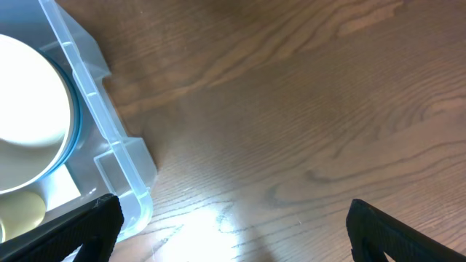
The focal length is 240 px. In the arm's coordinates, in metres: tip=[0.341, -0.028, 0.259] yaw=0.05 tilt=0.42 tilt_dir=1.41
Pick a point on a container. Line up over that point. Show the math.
Container: at (111, 167)
Spot straight below the gripper: (215, 150)
Gap right in the image ≈ -0.153 m
Gap up in the image ≈ -0.023 m
Image right, in the arm's axes = (cos(yaw), sin(yaw)) = (cos(0.05), sin(0.05)) = (0.999, 0.050)
Image up, in the arm's axes = (-sin(yaw), cos(yaw)) = (-0.050, 0.999)
Move = gap right · image right + gap up · image up = -0.153 · (0.999, 0.050) + (-0.023) · (-0.050, 0.999) = (-0.152, -0.031) m
Goal = tip + move = (0.341, -0.028) + (-0.152, -0.031) = (0.189, -0.059) m
Length of the move = √((-0.152)² + (-0.031)²) = 0.155 m
Lined up to begin with (within 0.02 m)? 0.155 ≥ 0.02, so no
